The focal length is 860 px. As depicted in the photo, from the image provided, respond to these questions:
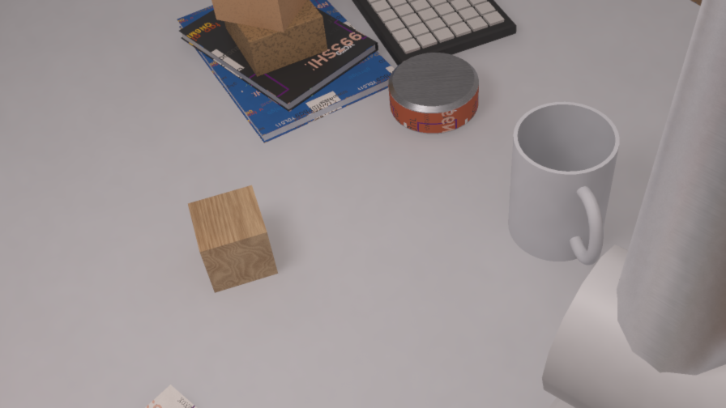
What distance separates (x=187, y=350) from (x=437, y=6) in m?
0.46

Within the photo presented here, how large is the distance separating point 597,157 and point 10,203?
526mm

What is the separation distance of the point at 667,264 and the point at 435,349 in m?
0.29

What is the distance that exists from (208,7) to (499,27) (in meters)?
0.32

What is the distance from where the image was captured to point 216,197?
2.317 feet

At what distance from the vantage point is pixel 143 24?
96.6 cm

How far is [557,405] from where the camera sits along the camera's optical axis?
0.58 m

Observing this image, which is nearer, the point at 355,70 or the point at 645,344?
the point at 645,344

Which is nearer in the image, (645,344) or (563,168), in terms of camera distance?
(645,344)

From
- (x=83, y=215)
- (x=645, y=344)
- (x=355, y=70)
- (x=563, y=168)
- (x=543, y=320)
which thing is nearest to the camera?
(x=645, y=344)

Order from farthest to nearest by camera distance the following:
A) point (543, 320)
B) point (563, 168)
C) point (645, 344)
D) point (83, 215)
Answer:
point (83, 215) > point (563, 168) > point (543, 320) > point (645, 344)

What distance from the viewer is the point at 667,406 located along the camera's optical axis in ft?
1.41

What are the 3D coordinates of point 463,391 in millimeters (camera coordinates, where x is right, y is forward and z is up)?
(73, 631, -137)

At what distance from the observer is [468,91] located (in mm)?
794

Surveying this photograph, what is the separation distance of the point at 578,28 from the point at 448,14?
13.6 centimetres

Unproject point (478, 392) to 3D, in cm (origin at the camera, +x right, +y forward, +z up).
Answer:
(8.4, 63.0, -13.7)

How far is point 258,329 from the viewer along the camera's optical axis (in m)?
0.68

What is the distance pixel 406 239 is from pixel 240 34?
279 millimetres

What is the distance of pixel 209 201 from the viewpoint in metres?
0.70

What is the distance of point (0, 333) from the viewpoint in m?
0.70

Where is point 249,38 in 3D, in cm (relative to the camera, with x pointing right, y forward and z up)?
(-10.8, 82.6, 15.9)

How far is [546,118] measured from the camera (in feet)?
2.24

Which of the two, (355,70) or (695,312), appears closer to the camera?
(695,312)
